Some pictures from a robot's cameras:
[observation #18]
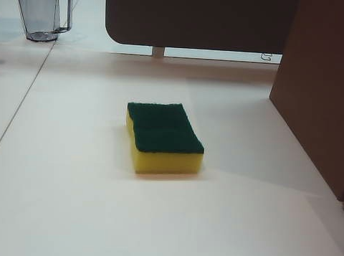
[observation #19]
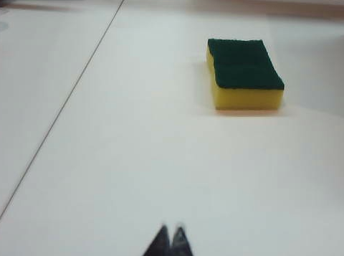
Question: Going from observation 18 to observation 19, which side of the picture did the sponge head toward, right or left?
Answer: right

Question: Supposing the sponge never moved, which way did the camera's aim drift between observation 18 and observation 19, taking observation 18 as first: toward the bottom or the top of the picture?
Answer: the bottom

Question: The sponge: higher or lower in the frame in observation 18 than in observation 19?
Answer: lower

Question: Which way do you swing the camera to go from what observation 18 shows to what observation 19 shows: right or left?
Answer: left

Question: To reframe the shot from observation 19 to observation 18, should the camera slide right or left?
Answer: right

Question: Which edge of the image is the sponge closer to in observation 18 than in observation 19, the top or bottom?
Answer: bottom

